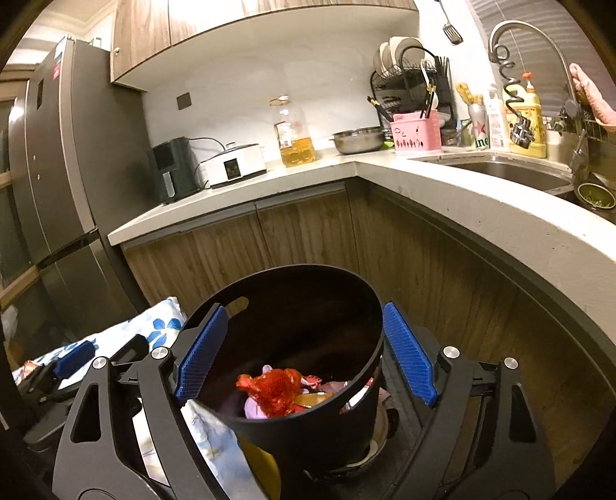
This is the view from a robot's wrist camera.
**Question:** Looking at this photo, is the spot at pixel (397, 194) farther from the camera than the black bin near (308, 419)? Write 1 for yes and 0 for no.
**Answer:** 1

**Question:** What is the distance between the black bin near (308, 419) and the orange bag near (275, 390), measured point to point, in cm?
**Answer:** Approximately 11.1 cm

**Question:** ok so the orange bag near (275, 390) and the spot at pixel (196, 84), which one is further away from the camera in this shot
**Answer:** The spot at pixel (196, 84)

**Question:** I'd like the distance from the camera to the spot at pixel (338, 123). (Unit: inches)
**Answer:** Approximately 44.4 in

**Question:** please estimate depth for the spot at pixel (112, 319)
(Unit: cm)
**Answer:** Approximately 72.0 cm

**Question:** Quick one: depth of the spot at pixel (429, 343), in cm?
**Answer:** Approximately 8.0 cm

